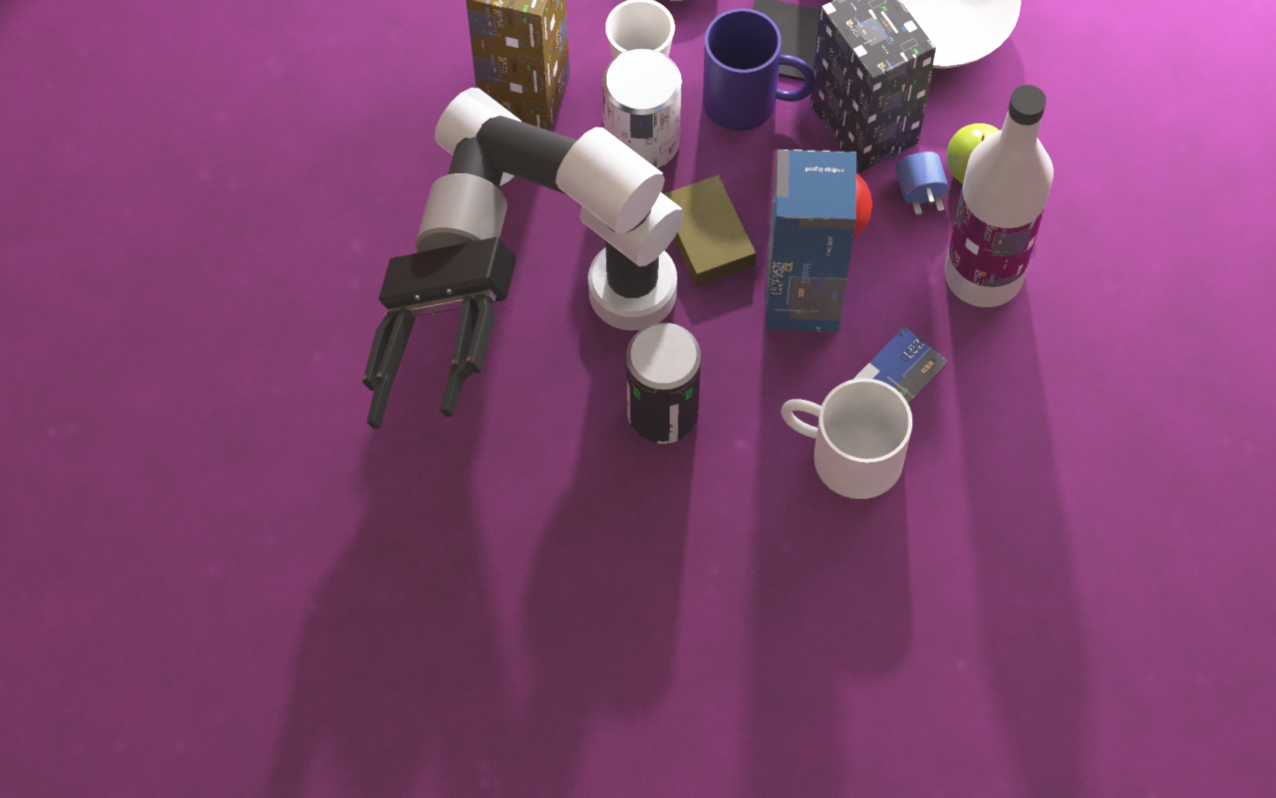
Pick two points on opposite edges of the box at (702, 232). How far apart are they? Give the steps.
Real size ≈ 6.5 cm
Edges: (677, 244), (738, 216)
Size in the image = sqrt((738 - 677)^2 + (244 - 216)^2) = 67 px
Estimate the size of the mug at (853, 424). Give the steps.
Real size ≈ 10.1 cm
Edges: (832, 390), (892, 485)
Size in the image = sqrt((892 - 832)^2 + (485 - 390)^2) = 112 px
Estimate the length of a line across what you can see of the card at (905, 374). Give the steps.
Real size ≈ 5.2 cm
Edges: (881, 351), (920, 389)
Size in the image = sqrt((920 - 881)^2 + (389 - 351)^2) = 54 px
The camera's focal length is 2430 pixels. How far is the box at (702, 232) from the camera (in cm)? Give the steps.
Distance = focal length * real size / size in the image = 2430 * 6.5 / 67 = 235.7 cm
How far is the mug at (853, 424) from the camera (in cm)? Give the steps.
Distance = focal length * real size / size in the image = 2430 * 10.1 / 112 = 219.1 cm
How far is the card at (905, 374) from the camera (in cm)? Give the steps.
Distance = focal length * real size / size in the image = 2430 * 5.2 / 54 = 234.0 cm
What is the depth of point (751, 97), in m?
2.33
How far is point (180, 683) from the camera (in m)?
2.14
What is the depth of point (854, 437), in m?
2.24
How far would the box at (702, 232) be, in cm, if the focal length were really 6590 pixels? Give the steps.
Distance = focal length * real size / size in the image = 6590 * 6.5 / 67 = 639.3 cm
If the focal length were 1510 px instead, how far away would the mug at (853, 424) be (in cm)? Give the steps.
Distance = focal length * real size / size in the image = 1510 * 10.1 / 112 = 136.2 cm
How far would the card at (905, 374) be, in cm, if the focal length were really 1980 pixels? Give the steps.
Distance = focal length * real size / size in the image = 1980 * 5.2 / 54 = 190.7 cm
